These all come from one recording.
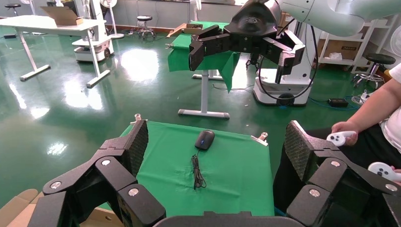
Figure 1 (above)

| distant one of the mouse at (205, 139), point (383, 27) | point (383, 27) |
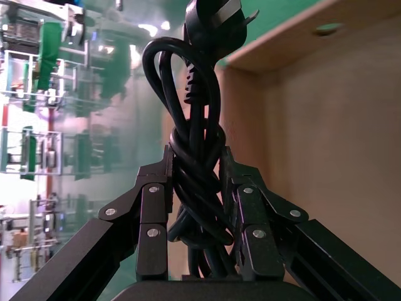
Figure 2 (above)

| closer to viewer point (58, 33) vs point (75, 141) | point (58, 33) |
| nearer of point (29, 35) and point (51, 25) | point (51, 25) |
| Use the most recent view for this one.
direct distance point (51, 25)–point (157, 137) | 2.94 metres |
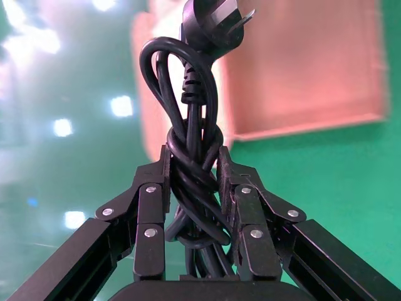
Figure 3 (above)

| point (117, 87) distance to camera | 0.71 metres |
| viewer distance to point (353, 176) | 0.40 metres |
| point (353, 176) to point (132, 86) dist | 0.52 metres |
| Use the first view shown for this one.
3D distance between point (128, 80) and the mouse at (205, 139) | 2.32 metres |
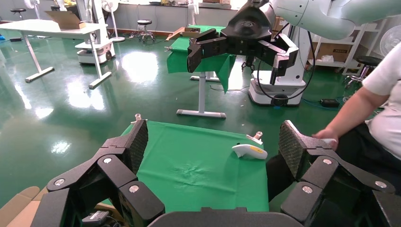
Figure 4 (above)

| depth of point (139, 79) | 2.97 metres |
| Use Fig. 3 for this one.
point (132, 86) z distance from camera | 0.69 metres |
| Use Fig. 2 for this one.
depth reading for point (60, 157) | 5.79 metres |
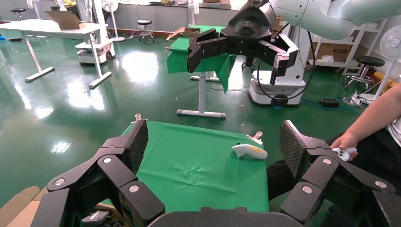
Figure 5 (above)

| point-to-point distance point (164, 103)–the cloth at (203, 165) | 1.80 metres |
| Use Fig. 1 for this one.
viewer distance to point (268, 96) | 2.47 metres |
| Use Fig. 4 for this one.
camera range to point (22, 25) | 2.50 metres |
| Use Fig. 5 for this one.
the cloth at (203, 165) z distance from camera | 0.75 metres |
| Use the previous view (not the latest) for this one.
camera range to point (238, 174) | 0.73 metres |
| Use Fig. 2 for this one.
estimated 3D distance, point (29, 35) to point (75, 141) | 2.29 metres |
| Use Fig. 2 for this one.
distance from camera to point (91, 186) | 3.65 metres |
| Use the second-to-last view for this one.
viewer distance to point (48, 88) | 2.62 metres |
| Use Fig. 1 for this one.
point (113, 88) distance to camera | 2.68 metres |
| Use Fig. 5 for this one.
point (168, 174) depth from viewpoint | 0.70 metres |
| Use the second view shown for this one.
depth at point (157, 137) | 2.10 metres |
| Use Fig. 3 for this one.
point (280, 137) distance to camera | 0.44 metres |
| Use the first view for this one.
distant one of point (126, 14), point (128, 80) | point (126, 14) |
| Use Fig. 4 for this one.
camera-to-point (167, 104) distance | 2.46 metres |
